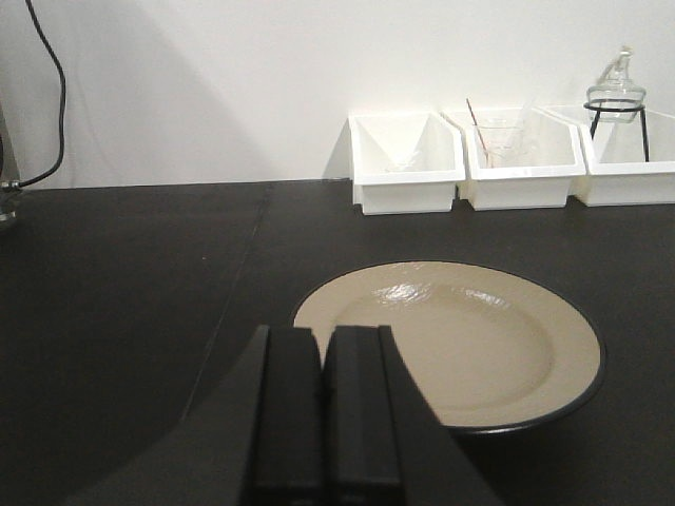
**Guess how far point 45,216 is from the lens.**
Somewhere near 0.829 m.

**Guess how far point 135,395 is from the lens.**
Somewhere near 0.410 m.

**Guess how far point 507,247 is from the lens.**
Somewhere near 0.635 m.

**Guess how far point 581,138 is from the lens.**
Somewhere near 0.729 m.

**Guess how far point 345,288 is from the lens.**
Somewhere near 0.463 m.

**Guess how far point 286,389 is from the lens.**
Somewhere near 0.095 m.

**Determine the distance from point 467,327 to point 45,216.**
Around 0.693 m.

**Let me know the depth of point 467,327.**
Point 467,327 sits about 0.424 m away.

